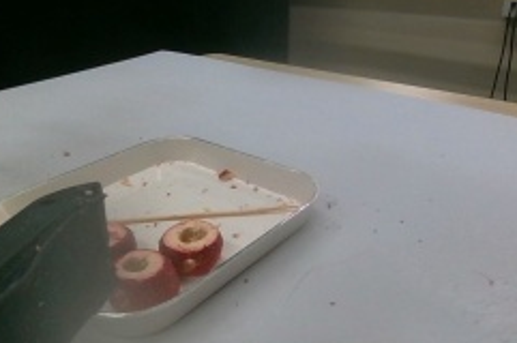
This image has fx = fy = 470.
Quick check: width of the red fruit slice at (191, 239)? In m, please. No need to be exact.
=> about 0.03 meters
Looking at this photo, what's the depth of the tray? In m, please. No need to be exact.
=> about 0.32 meters
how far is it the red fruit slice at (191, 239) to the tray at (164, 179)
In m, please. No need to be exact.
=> about 0.10 meters
